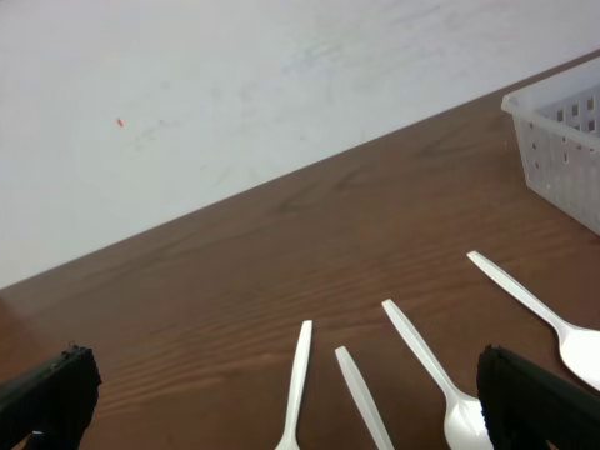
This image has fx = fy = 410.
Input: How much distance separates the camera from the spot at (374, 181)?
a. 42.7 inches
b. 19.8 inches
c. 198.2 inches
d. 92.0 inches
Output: b
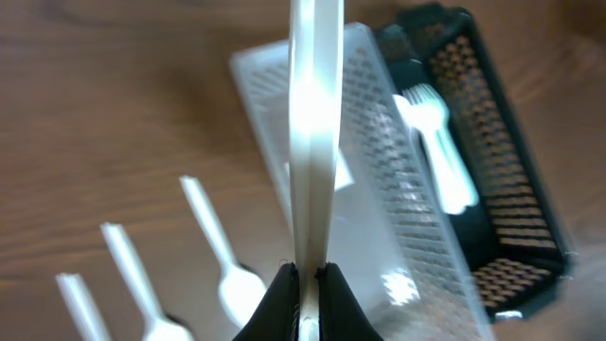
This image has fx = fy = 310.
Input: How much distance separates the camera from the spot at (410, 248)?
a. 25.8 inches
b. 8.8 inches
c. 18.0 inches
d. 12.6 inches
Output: d
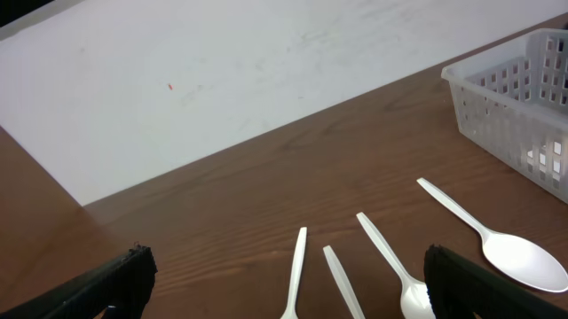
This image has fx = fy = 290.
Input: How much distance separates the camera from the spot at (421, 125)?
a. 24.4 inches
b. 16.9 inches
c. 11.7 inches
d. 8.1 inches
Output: b
